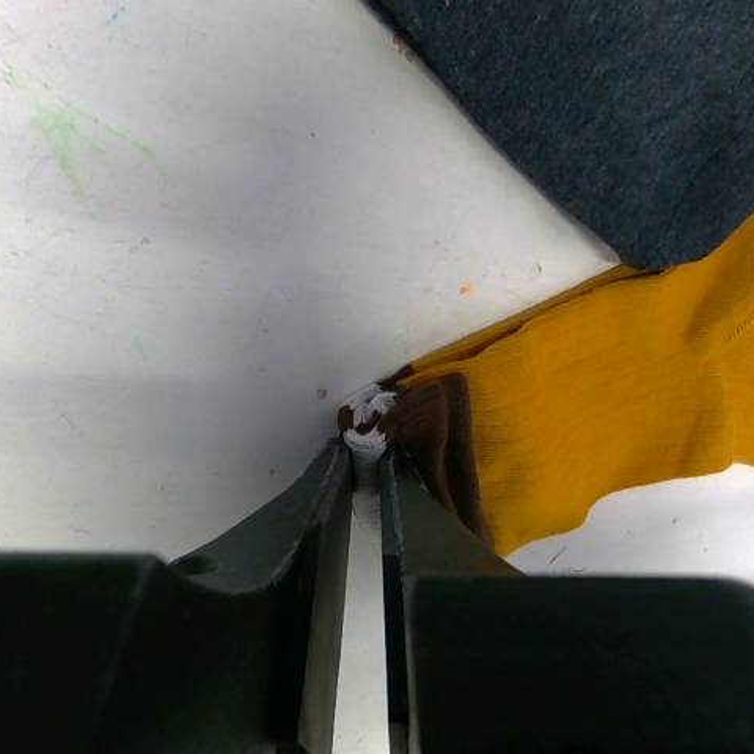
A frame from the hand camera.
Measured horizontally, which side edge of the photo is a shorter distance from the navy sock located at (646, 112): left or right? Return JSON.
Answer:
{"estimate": "right"}
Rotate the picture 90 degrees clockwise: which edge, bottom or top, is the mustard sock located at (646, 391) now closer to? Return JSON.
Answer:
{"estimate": "bottom"}
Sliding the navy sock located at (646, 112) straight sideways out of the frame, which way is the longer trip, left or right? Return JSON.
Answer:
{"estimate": "left"}
